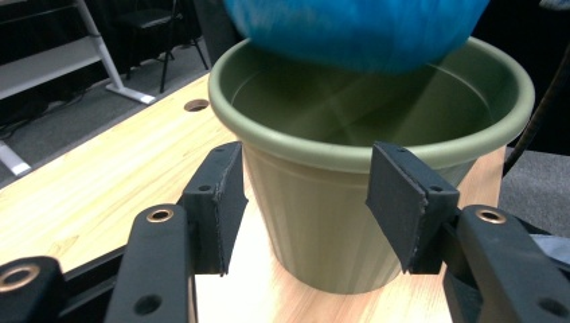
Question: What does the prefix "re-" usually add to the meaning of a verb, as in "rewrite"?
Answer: It usually means doing the action again.

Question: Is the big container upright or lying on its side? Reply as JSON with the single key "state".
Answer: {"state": "upright"}

Question: Checking: how far is the pot seen at (323, 222) from my camera right now?
Answer: 19.9 centimeters

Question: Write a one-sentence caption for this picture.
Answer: A robot gripper reaches toward a round container on a wooden table, with something blue just above it.

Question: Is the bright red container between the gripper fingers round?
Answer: It's round, but green, not red.

Question: does the camera sit more than 10 centimeters from point (433, 232)
Answer: No

